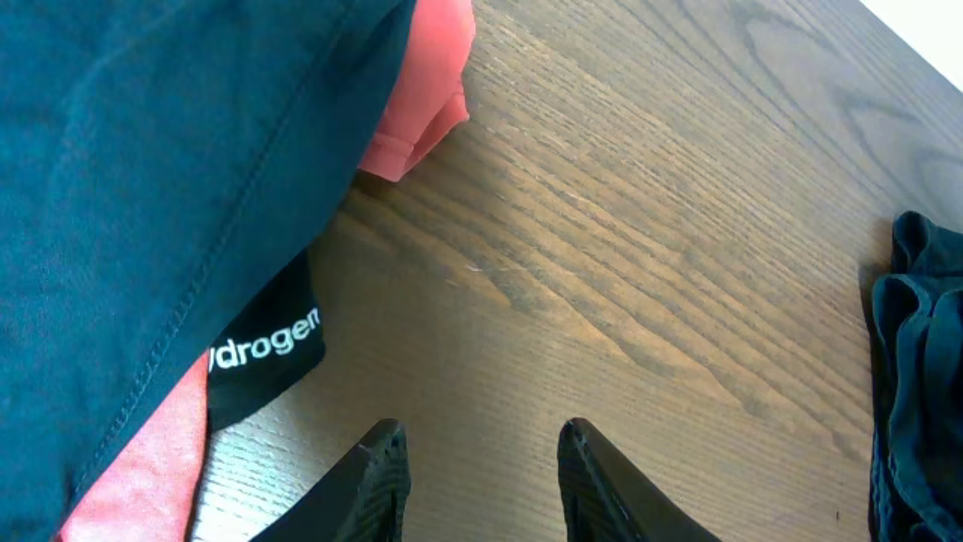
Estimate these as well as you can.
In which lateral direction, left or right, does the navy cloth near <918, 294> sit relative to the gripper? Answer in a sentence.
The answer is right.
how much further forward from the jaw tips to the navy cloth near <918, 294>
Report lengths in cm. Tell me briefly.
The navy cloth near <918, 294>: 22 centimeters.
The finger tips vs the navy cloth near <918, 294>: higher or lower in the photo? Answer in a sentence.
The finger tips are lower in the photo.
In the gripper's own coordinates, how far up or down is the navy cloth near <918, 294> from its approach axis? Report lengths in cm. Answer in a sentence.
Shift 9 centimeters down.
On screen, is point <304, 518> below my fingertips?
Yes.
